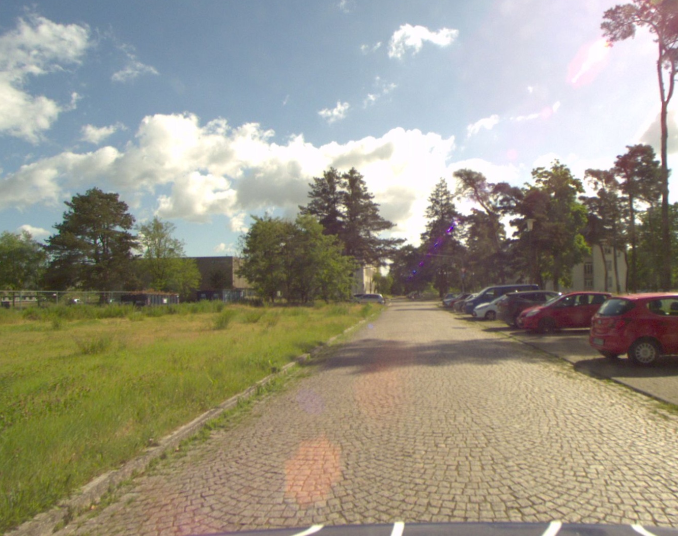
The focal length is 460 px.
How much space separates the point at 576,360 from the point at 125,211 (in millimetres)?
85127

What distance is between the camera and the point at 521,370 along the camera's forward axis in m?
9.72

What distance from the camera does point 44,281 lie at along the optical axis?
78705mm

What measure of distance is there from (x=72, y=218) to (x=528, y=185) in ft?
219

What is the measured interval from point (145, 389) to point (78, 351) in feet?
26.0

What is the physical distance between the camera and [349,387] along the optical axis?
838cm

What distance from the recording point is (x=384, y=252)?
67.8 meters

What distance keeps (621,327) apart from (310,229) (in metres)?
41.9

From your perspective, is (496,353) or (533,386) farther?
(496,353)

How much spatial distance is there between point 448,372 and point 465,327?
1481 centimetres

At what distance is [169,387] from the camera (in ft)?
26.6

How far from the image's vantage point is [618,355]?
27.9ft

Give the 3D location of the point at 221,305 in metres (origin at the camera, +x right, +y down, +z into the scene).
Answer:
(-8.58, 2.93, 36.94)

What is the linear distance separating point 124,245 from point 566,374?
81018 millimetres

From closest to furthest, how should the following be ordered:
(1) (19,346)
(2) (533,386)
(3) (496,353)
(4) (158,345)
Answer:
(2) (533,386)
(3) (496,353)
(4) (158,345)
(1) (19,346)

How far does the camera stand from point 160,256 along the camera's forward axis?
7886cm

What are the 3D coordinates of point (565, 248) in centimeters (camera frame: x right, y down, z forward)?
(2970, -259, 5682)

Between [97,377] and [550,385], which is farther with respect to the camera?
[97,377]

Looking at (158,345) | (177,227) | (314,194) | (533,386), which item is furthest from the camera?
(177,227)

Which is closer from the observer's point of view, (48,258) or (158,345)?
(158,345)

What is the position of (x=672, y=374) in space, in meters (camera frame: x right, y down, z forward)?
(6.86, 2.18, 8.53)

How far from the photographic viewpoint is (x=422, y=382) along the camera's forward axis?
28.2 ft

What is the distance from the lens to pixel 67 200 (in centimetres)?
7800
